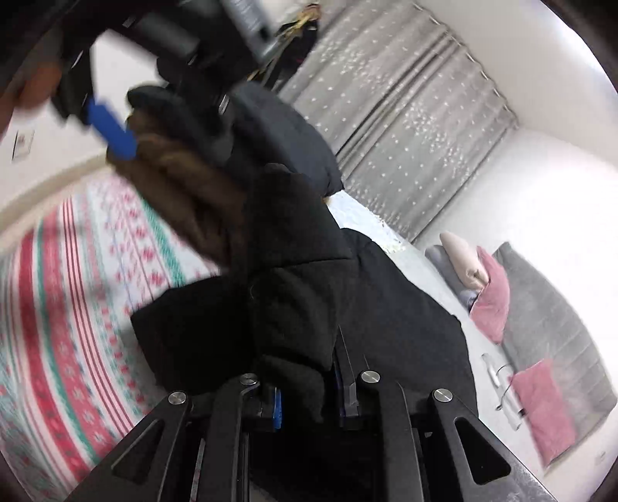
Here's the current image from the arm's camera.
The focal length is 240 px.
is the black garment at 309,301 further away than 0.04 m from cam
Reply YES or NO.
YES
in the picture how much farther away the spot at 493,200 is than the spot at 326,286
Give it in m.
about 1.78 m
I need the actual distance from the spot at 498,197 to the black garment at 309,301, not the on-screen one. Give it in m.
about 2.73 m
What is the distance between the spot at 309,117 and the spot at 493,200, measured point to point in m?
about 2.02 m
Which one is less deep in the scene, the spot at 111,209 or the spot at 368,207?
the spot at 111,209
How far would I have to move to get from the spot at 326,286 to the spot at 368,207 in a straight line in m?
about 2.37 m
Distance from the spot at 111,209 to the spot at 375,207 in m?
about 2.38 m
